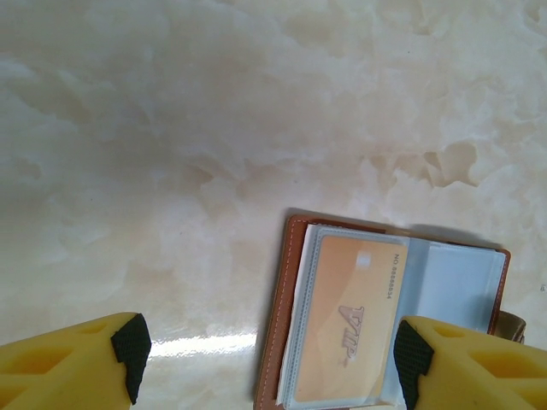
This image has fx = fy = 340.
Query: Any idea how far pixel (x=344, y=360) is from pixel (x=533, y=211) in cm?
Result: ~16.9cm
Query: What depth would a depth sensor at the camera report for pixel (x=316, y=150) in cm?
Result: Looks like 17.1cm.
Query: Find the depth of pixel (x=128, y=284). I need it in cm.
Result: Approximately 14.9cm.
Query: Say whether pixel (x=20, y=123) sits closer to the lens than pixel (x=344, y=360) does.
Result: Yep
